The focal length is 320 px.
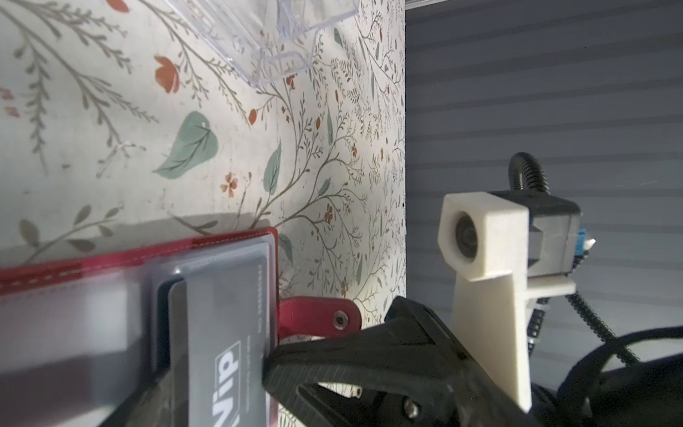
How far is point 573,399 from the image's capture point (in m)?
0.178

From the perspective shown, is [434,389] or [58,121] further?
[434,389]

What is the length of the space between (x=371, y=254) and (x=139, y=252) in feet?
1.020

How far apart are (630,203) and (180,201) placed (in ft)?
2.370

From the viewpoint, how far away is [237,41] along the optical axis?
140 millimetres

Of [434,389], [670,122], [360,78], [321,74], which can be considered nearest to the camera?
[434,389]

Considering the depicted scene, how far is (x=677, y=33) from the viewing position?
54.5 cm

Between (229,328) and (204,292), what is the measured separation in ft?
0.062

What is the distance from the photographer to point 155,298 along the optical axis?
0.094 metres

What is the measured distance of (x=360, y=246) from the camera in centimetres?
34.6

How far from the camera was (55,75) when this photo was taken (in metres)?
0.074

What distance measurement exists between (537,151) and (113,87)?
68.3 centimetres

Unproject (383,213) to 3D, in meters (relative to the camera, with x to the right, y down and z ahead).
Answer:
(0.057, 0.000, 0.453)

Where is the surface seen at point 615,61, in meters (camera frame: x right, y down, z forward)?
(0.462, -0.244, 0.571)

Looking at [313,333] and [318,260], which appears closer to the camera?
[313,333]

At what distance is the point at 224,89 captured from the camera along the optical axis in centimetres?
13.4

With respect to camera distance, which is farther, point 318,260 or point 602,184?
point 602,184

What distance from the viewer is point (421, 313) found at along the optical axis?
18.4 cm

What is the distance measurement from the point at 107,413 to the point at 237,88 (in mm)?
123

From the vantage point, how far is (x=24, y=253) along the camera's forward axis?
0.229 feet

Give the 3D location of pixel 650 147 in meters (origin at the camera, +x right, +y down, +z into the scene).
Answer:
(0.510, -0.105, 0.569)

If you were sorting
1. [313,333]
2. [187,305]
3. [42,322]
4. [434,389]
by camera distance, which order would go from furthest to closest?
[313,333]
[434,389]
[187,305]
[42,322]

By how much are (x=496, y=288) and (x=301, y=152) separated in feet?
0.433
